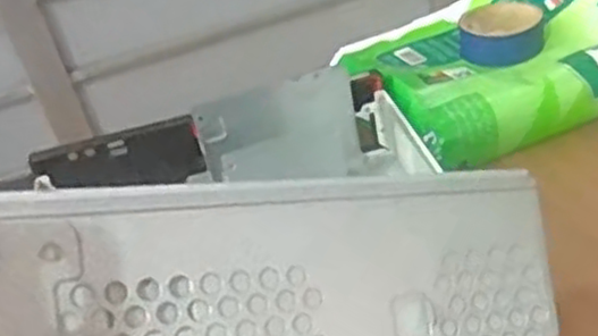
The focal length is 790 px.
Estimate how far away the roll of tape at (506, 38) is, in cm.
82.4
